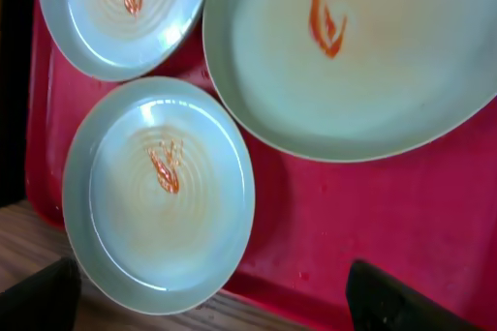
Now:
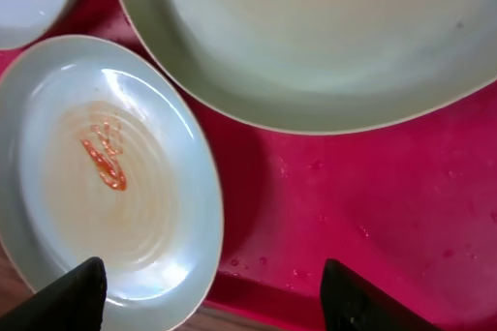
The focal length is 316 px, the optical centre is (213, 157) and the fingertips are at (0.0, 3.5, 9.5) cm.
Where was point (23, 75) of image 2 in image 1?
[120, 100]
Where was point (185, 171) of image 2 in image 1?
[227, 183]
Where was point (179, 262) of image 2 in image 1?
[208, 256]
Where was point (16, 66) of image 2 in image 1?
[118, 92]
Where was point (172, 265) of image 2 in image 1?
[202, 258]
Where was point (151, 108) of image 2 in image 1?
[210, 135]
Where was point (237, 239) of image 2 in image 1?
[258, 245]
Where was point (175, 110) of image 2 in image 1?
[228, 138]
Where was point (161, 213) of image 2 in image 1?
[202, 214]
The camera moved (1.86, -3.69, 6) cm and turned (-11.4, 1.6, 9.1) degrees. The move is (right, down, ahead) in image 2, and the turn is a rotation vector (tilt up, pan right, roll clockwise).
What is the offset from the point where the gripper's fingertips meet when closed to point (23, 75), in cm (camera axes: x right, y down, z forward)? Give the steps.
Same point in image 1: (120, 100)
Lens distortion: small
With the camera's turn undone = (120, 100) rotated by (11.4, -1.6, -9.1) degrees = (91, 49)
Parallax in x = 91 - 23 = 68 px
Pixels from centre = 91 - 213 = -122 px
Depth = (focal length * move right - pixels from centre * move ahead) / parallax = (316 * 1.86 - (-122) * 6) / 68 = (587.76 - (-732)) / 68 = 1319.76 / 68 = 19.4 cm
Right of the camera: about -11.8 cm
Down from the camera: about -5.1 cm
From the fingertips = (right, down, depth) - fingertips = (-11.8, -5.1, 19.4) - (0.0, 3.5, 9.5) = (-11.8, -8.6, 9.9) cm
Between the fingers? no
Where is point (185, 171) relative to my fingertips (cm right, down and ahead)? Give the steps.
Same point in image 1: (227, 183)
Lens distortion: small
With the camera's turn undone = (227, 183) rotated by (11.4, -1.6, -9.1) degrees = (217, 118)
Parallax in y = 118 - 171 = -53 px
Pixels from centre = 118 - 157 = -39 px
Depth = (focal length * move down - pixels from centre * move ahead) / parallax = (316 * (-3.69) - (-39) * 6) / (-53) = (-1166.04 - (-234)) / (-53) = -932.04 / (-53) = 17.6 cm
Right of the camera = (x - centre x) * depth / focal length = (185 - 213) * 17.6 / 316 = -1.6 cm
Down from the camera = (y - centre y) * depth / focal length = (171 - 157) * 17.6 / 316 = 0.8 cm
From the fingertips = (right, down, depth) - fingertips = (-1.6, 0.8, 17.6) - (0.0, 3.5, 9.5) = (-1.6, -2.7, 8.1) cm
Between the fingers? no
